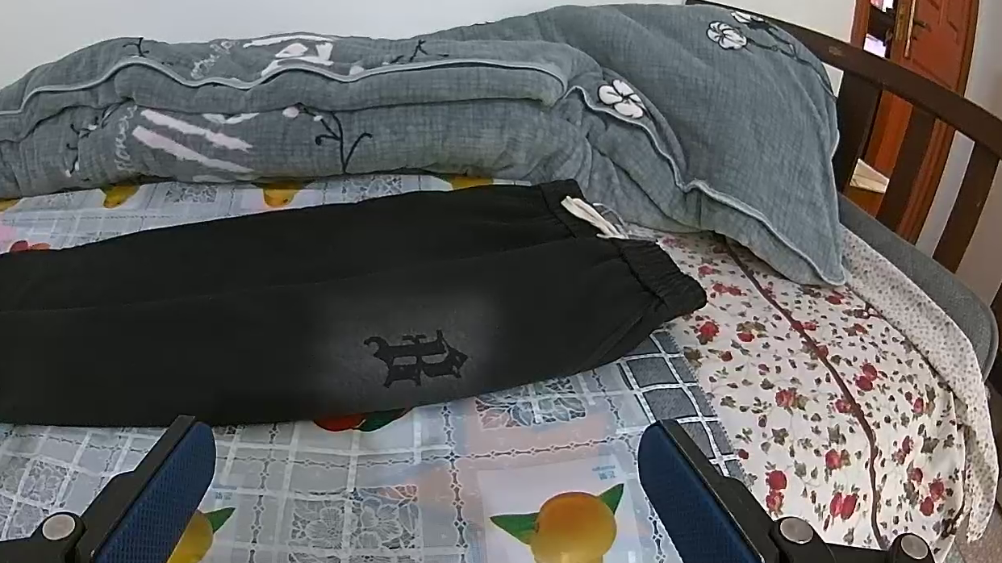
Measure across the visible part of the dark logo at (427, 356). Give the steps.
Physical size ≈ 6.1 cm
Edge pixels: (383, 361), (464, 353)
Apparent size = sqrt((464 - 383)^2 + (361 - 353)^2) = 81 px
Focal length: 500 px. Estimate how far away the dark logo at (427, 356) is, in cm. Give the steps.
Depth = focal length * physical size / apparent size = 500 * 6.1 / 81 = 37.7 cm
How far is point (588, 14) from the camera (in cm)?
68.2
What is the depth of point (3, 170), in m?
0.592
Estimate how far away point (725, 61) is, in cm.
54.2
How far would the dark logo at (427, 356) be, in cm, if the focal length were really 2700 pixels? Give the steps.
Depth = focal length * physical size / apparent size = 2700 * 6.1 / 81 = 203.3 cm
